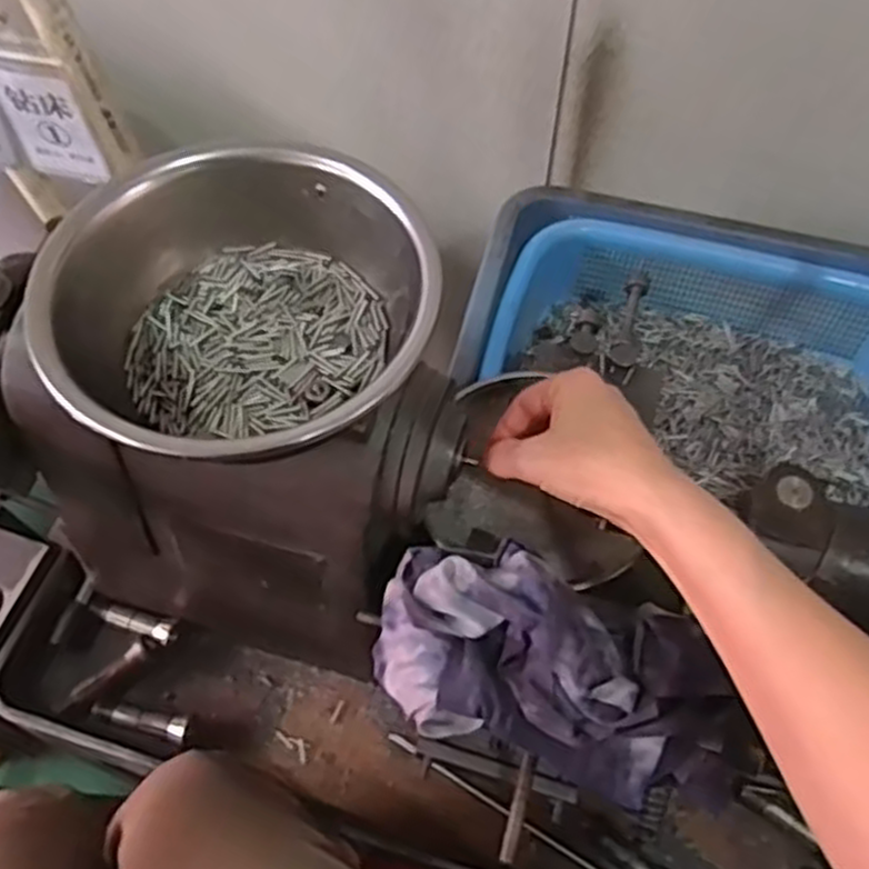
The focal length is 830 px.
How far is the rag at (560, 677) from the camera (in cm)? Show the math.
Opposite edges: (380, 614), (745, 745)
Real span ≈ 18.6 cm
Span in the image = √((745 − 380)² + (745 − 614)²) = 388 px
Distance from the camera = focal length × real span ÷ span in the image = 830 × 18.6 ÷ 388 = 39.8 cm
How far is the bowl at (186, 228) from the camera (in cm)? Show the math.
Opposite edges: (23, 302), (440, 302)
Real span ≈ 20.1 cm
Span in the image = 440 − 23 = 417 px
Distance from the camera = focal length × real span ÷ span in the image = 830 × 20.1 ÷ 417 = 40.0 cm
